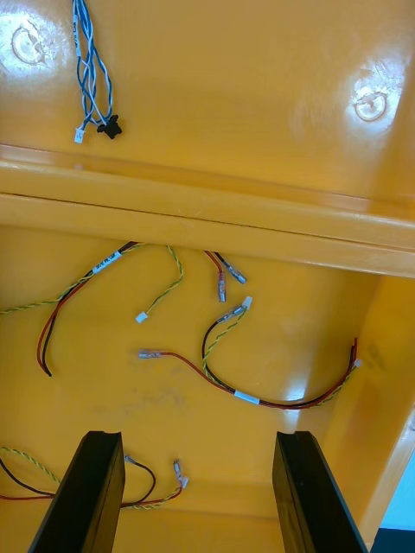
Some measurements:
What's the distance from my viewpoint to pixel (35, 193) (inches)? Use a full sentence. Along the camera's viewing axis, pixel (35, 193) is 6.4 inches out.
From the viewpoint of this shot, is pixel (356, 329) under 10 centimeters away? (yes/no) No
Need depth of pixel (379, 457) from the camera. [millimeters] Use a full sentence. From the lens, pixel (379, 457) is about 230 millimeters away.
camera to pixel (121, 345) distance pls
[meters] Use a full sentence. From where the picture was taken, pixel (121, 345) is about 0.260 meters away.
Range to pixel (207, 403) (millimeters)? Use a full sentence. Pixel (207, 403) has a depth from the camera of 280 millimeters.
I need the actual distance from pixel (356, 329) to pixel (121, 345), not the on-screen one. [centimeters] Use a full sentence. The segment joining pixel (356, 329) and pixel (121, 345) has a length of 18.2 centimeters.
